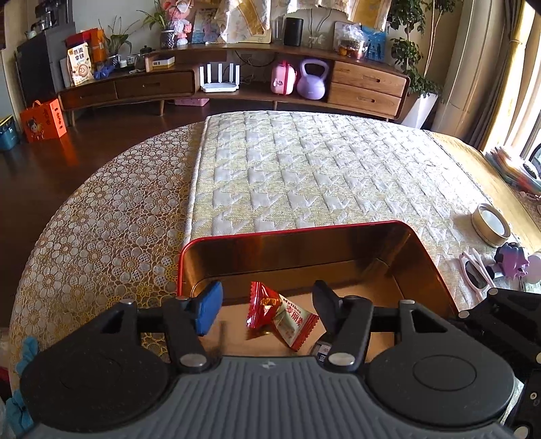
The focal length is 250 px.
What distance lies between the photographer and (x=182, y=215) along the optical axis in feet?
0.881

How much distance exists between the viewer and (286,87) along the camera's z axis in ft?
4.553

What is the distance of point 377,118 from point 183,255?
1.720 meters

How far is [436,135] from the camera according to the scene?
508 millimetres

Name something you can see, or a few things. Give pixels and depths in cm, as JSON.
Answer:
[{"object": "pink sunglasses", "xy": [475, 275], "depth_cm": 22.1}, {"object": "quilted mat", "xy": [304, 169], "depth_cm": 33.5}, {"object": "red-and-white candy packet", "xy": [282, 317], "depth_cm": 16.9}, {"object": "open red tin", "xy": [355, 227], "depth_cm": 18.4}]

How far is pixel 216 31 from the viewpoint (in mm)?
1283

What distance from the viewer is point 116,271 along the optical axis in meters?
0.212

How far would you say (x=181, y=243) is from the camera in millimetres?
242

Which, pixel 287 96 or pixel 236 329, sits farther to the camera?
pixel 287 96

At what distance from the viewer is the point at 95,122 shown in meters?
1.473

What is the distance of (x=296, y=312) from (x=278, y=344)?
0.095 feet

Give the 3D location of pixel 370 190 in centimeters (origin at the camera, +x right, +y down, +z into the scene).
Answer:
(13.7, -4.6, 31.8)

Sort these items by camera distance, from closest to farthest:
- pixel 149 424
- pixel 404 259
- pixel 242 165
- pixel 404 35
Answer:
pixel 149 424, pixel 404 259, pixel 242 165, pixel 404 35

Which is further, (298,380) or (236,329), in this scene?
(236,329)

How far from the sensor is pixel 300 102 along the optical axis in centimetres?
143.8

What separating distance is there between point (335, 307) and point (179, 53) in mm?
1753

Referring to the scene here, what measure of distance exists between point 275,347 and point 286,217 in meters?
0.140

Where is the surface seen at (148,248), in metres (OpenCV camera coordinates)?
(-0.119, 0.023, 0.235)
